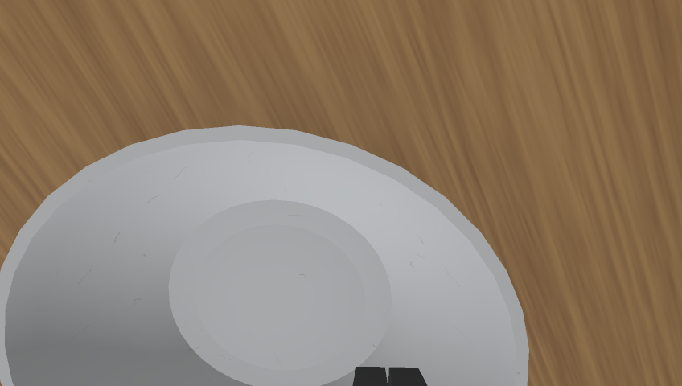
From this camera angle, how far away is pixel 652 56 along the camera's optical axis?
132 mm

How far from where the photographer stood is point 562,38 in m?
0.131

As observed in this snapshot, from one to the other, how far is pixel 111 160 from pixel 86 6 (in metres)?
0.054

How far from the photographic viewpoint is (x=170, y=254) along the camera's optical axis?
0.494 feet

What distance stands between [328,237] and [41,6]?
10.0cm

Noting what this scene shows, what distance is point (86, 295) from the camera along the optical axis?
0.138 metres

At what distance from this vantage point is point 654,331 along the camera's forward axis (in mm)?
164

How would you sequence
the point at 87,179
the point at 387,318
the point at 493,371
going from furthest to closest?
the point at 387,318
the point at 493,371
the point at 87,179

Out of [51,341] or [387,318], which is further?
[387,318]

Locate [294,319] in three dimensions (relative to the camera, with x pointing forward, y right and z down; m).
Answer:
(0.160, -0.015, 0.041)

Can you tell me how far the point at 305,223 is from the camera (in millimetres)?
147

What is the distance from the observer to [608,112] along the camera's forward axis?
0.453 ft

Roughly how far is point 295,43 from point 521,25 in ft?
0.196

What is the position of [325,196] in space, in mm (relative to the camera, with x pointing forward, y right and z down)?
(139, -4, 1)

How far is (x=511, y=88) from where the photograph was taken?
13.6cm

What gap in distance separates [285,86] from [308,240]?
0.046 m

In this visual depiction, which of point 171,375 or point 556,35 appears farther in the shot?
point 171,375
